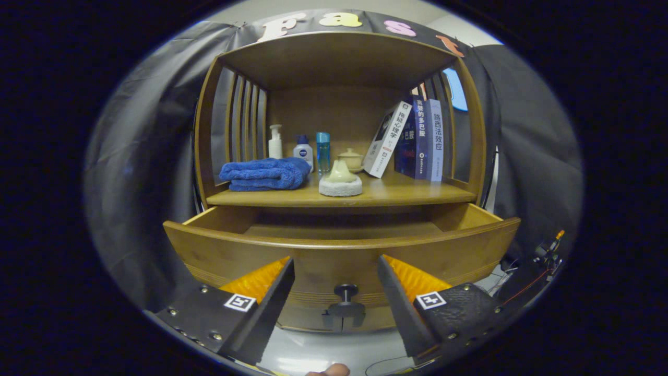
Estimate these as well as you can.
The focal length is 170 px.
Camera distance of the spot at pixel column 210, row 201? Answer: About 26.3 cm
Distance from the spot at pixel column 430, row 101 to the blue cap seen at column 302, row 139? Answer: About 40.3 cm
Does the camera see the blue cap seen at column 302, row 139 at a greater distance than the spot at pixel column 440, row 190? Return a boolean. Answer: True
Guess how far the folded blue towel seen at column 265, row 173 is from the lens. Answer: About 30.1 cm
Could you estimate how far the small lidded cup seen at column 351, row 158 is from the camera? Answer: About 48.5 cm
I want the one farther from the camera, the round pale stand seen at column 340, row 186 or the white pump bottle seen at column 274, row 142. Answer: The white pump bottle
